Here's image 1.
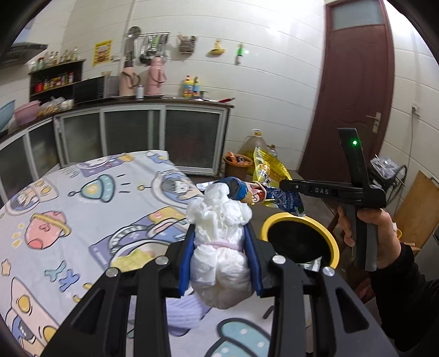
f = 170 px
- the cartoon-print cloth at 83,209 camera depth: 0.344 m
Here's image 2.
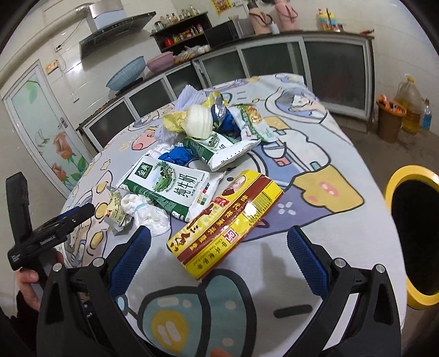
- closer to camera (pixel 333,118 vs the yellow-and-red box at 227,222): The yellow-and-red box at 227,222
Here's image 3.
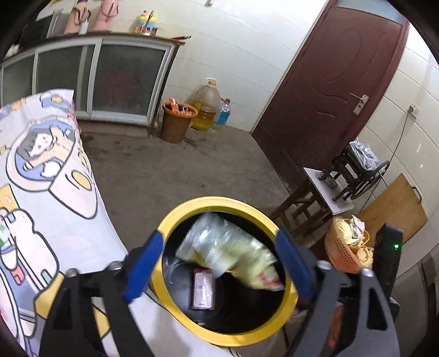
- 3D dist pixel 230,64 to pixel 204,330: 1.812 m
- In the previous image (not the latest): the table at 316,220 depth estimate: 0.150 m
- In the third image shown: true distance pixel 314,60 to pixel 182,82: 1.334 m
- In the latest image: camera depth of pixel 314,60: 1.094 m
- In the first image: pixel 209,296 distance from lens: 0.089 m
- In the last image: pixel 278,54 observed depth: 1.288 m
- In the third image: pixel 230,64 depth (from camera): 1.327 m
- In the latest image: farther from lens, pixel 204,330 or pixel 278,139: Pixel 278,139
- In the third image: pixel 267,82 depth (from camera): 1.547 m
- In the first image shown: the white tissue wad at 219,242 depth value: 0.102 m
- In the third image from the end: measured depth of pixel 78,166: 0.510 m
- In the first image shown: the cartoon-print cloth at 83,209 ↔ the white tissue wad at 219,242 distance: 0.445 m
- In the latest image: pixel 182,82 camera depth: 1.369 m
